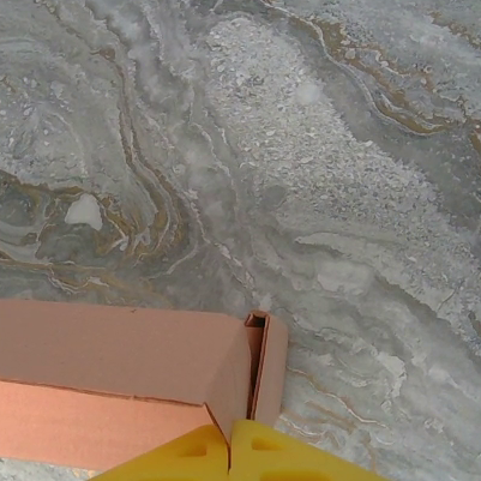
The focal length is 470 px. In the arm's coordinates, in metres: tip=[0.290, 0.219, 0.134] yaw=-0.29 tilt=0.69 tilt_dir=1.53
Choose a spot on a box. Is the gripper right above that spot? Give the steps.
Box: pixel (151, 371)
Spot straight below the gripper: (283, 409)
Gap right in the picture ≈ -0.016 m
Gap up in the picture ≈ 0.015 m
Picture right, in the arm's axes = (cos(yaw), sin(yaw)) = (cos(-0.29), sin(-0.29)) = (0.958, -0.286)
Picture up, in the arm's axes = (-sin(yaw), cos(yaw)) = (0.286, 0.958)
Move = gap right · picture right + gap up · picture up = -0.016 · (0.958, -0.286) + 0.015 · (0.286, 0.958) = (-0.011, 0.019) m
Target = tip + move = (0.290, 0.219) + (-0.011, 0.019) = (0.279, 0.238) m
Length of the move = √((-0.011)² + 0.019²) = 0.022 m
Lined up (within 0.02 m)? 0.022 ≥ 0.02, so no
